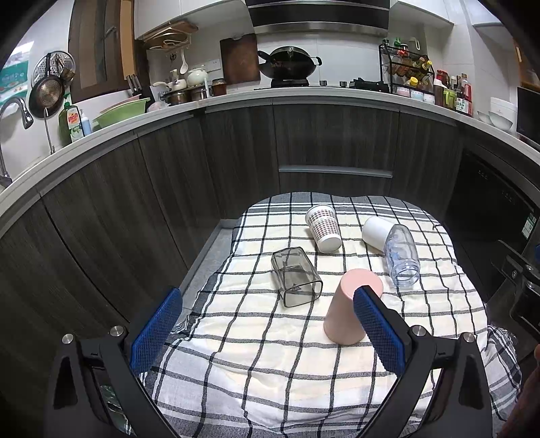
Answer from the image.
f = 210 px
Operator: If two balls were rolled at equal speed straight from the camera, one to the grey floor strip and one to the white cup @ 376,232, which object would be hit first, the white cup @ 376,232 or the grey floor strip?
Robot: the white cup
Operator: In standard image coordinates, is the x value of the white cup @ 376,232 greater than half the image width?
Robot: yes
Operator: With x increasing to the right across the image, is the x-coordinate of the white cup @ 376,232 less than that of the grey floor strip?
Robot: no
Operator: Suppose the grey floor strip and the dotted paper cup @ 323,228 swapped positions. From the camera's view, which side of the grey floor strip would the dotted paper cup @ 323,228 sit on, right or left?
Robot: left
